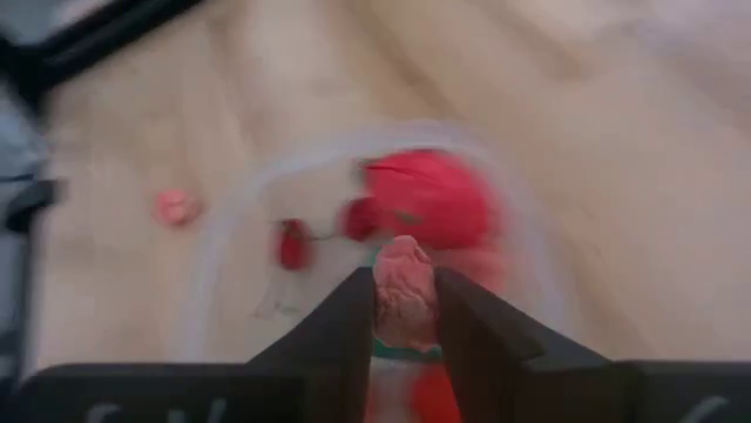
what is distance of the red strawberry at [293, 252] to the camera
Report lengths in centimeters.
Close to 21.9 cm.

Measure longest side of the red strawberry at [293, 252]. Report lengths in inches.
I'd put the red strawberry at [293, 252] at 1.2 in.

